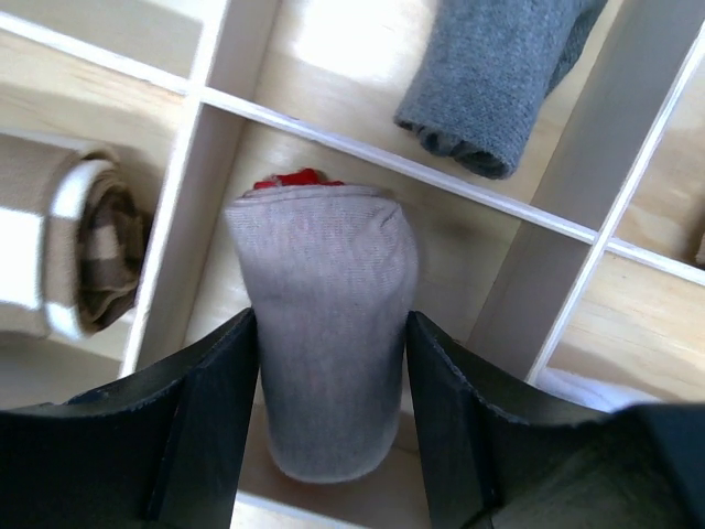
The sock seen at (328, 259) has a depth from the camera of 12 centimetres.
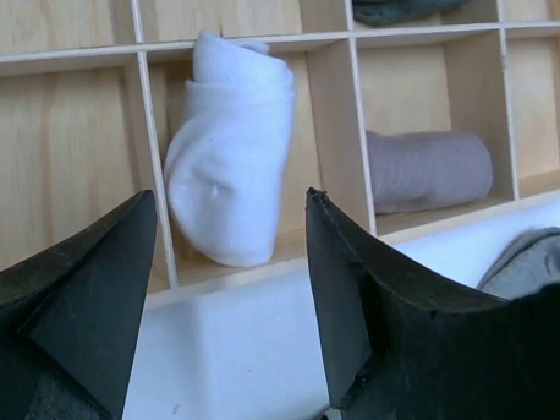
The white sock seen at (229, 151) has a depth from the camera of 22 centimetres.
